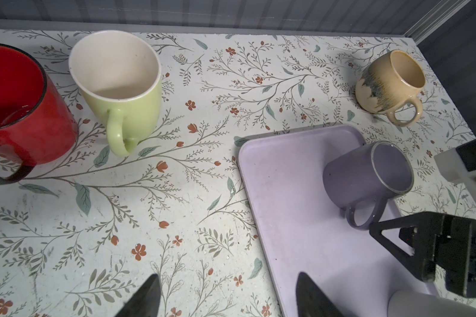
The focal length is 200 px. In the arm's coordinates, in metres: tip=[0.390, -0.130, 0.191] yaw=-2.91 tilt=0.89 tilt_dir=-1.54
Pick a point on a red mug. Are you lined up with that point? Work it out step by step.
Red mug: at (43, 123)
Going straight down, the gripper lands at: (192, 269)
Error right in the image ~ -0.157 m
Error up in the image ~ 0.125 m
Image right, in the arm's axes = (cos(yaw), sin(yaw)) = (cos(-2.91), sin(-2.91)) = (-0.973, -0.230)
Image up, in the arm's axes = (-sin(yaw), cos(yaw)) = (0.230, -0.973)
Move = error right * image right + error up * image up = -0.157 * (-0.973, -0.230) + 0.125 * (0.230, -0.973) = (0.182, -0.086) m
Target = tip + move = (0.390, -0.130) + (0.182, -0.086) = (0.572, -0.216) m
Length of the move = sqrt(0.182**2 + (-0.086)**2) = 0.201 m
Lined up (within 0.02 m)? 0.201 >= 0.02, so no
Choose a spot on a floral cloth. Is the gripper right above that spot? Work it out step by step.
Floral cloth: at (127, 222)
Going straight down, the gripper lands at: (192, 269)
Error right in the image ~ -0.084 m
Error up in the image ~ 0.051 m
Image right, in the arm's axes = (cos(yaw), sin(yaw)) = (cos(-2.91), sin(-2.91)) = (-0.973, -0.230)
Image up, in the arm's axes = (-sin(yaw), cos(yaw)) = (0.230, -0.973)
Move = error right * image right + error up * image up = -0.084 * (-0.973, -0.230) + 0.051 * (0.230, -0.973) = (0.093, -0.030) m
Target = tip + move = (0.390, -0.130) + (0.093, -0.030) = (0.483, -0.160) m
Length of the move = sqrt(0.093**2 + (-0.030)**2) = 0.098 m
Lined up (within 0.02 m)? 0.098 >= 0.02, so no
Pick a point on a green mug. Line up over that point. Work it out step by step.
Green mug: at (132, 114)
Going straight down, the gripper lands at: (192, 269)
Error right in the image ~ -0.078 m
Error up in the image ~ 0.141 m
Image right, in the arm's axes = (cos(yaw), sin(yaw)) = (cos(-2.91), sin(-2.91)) = (-0.973, -0.230)
Image up, in the arm's axes = (-sin(yaw), cos(yaw)) = (0.230, -0.973)
Move = error right * image right + error up * image up = -0.078 * (-0.973, -0.230) + 0.141 * (0.230, -0.973) = (0.108, -0.119) m
Target = tip + move = (0.390, -0.130) + (0.108, -0.119) = (0.498, -0.249) m
Length of the move = sqrt(0.108**2 + (-0.119)**2) = 0.161 m
Lined up before the move (within 0.02 m)? 0.161 >= 0.02, so no
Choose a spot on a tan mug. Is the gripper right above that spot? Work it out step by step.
Tan mug: at (376, 89)
Going straight down, the gripper lands at: (192, 269)
Error right in the image ~ 0.323 m
Error up in the image ~ 0.285 m
Image right, in the arm's axes = (cos(yaw), sin(yaw)) = (cos(-2.91), sin(-2.91)) = (-0.973, -0.230)
Image up, in the arm's axes = (-sin(yaw), cos(yaw)) = (0.230, -0.973)
Move = error right * image right + error up * image up = 0.323 * (-0.973, -0.230) + 0.285 * (0.230, -0.973) = (-0.249, -0.352) m
Target = tip + move = (0.390, -0.130) + (-0.249, -0.352) = (0.141, -0.482) m
Length of the move = sqrt((-0.249)**2 + (-0.352)**2) = 0.431 m
Lined up (within 0.02 m)? 0.431 >= 0.02, so no
